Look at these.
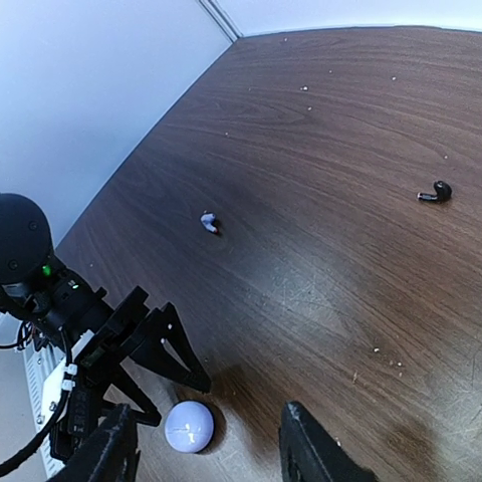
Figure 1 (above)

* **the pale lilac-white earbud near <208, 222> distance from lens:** 416 mm
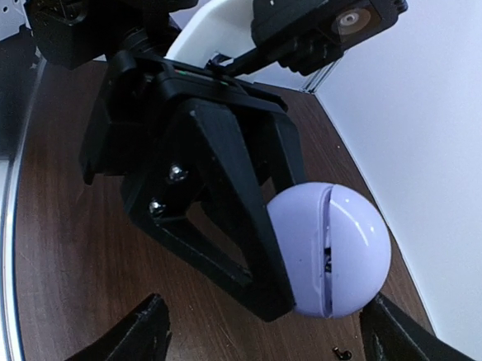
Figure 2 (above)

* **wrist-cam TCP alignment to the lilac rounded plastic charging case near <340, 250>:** right by 23 mm, up by 29 mm
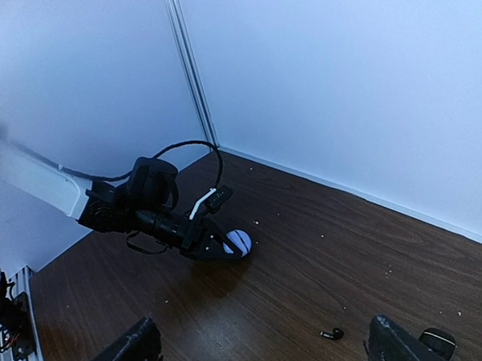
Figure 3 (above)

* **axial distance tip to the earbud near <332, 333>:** 162 mm
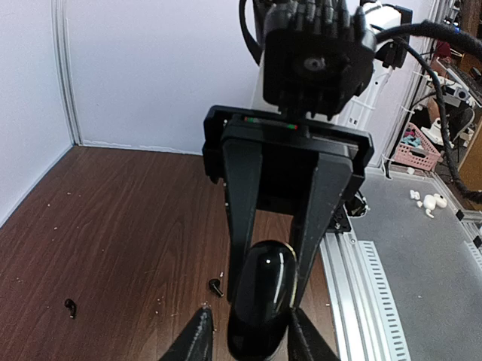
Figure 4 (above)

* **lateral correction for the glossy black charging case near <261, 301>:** right by 4 mm
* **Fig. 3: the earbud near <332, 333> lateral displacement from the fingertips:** right by 98 mm
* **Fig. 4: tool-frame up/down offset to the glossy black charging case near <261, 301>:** up by 11 mm
